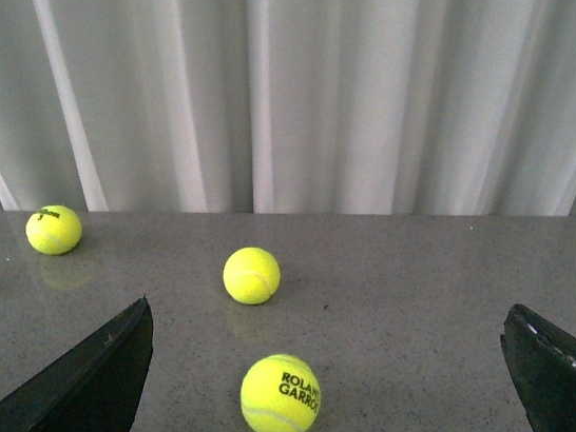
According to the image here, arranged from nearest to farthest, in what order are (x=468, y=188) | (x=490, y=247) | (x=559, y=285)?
(x=559, y=285) → (x=490, y=247) → (x=468, y=188)

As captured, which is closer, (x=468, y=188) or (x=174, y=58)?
(x=174, y=58)

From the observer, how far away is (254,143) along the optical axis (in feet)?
2.13

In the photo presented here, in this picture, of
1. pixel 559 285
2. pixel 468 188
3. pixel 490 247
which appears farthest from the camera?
pixel 468 188

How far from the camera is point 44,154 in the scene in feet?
2.26

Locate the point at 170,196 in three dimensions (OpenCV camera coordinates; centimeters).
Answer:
(-20.3, -3.4, 72.6)

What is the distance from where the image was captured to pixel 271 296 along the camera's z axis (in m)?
0.50

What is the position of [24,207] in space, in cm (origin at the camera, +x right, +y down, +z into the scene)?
(-44.8, -1.5, 70.7)

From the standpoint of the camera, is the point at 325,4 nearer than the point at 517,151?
Yes

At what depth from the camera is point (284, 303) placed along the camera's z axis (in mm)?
510

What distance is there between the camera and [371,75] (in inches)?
23.36

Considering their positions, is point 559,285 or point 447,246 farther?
point 447,246

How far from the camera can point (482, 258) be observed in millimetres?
599

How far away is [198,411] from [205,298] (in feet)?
0.52

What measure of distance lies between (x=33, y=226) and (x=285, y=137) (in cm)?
37.3

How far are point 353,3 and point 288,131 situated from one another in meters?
0.19

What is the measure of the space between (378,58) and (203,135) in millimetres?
276

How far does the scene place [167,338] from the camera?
45.7 cm

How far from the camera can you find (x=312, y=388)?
1.126ft

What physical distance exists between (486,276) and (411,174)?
0.22 metres

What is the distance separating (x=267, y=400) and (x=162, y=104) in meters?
0.47

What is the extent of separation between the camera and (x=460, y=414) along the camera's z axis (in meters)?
0.38

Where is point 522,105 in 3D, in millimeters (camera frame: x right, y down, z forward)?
(360, -169, 641)
